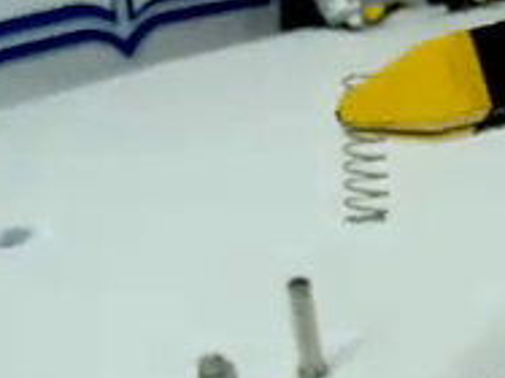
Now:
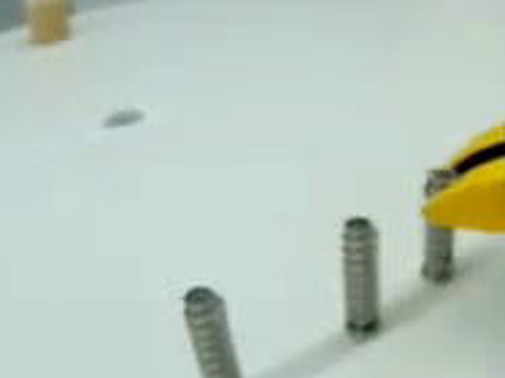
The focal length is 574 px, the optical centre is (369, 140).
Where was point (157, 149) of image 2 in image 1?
[47, 269]
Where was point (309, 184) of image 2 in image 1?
[192, 299]
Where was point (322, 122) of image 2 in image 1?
[207, 228]
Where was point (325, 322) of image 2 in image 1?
out of view
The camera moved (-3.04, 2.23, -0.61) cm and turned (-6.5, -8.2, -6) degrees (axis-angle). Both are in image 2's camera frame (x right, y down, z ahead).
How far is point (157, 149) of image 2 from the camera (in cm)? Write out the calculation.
Match in image 1: (47, 269)
Lens distortion: too large to triangulate
Depth ≈ 42.2 cm
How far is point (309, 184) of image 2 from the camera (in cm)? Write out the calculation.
Match in image 1: (192, 299)
Lens distortion: too large to triangulate
Depth ≈ 36.9 cm
